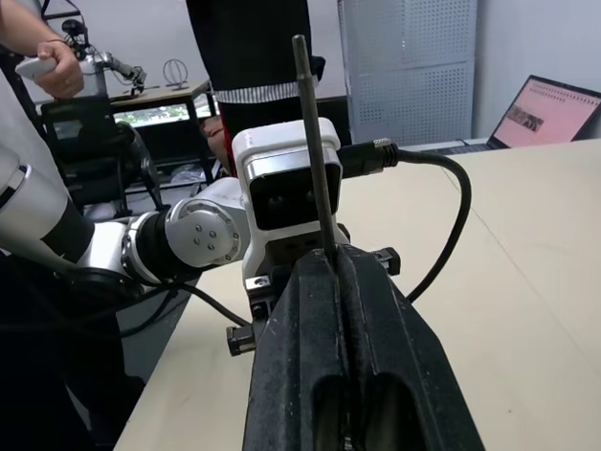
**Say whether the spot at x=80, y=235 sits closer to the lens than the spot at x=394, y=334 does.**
no

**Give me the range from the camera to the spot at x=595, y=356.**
12.7 inches

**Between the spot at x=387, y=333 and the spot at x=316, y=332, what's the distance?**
0.5 inches

